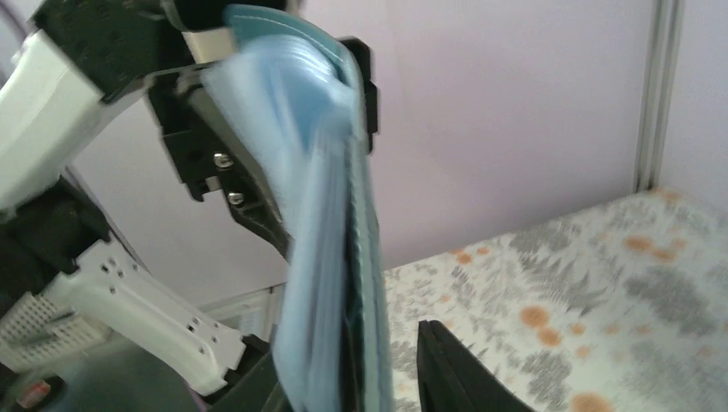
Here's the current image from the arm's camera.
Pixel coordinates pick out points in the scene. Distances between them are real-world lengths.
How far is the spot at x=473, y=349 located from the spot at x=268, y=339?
~35.1 cm.
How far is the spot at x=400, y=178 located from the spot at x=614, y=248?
~38.3 cm.
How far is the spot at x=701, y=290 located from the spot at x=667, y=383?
~17.2 cm.
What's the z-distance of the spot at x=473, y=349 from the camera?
~52.9 cm.
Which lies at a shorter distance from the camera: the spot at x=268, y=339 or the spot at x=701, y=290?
The spot at x=701, y=290.
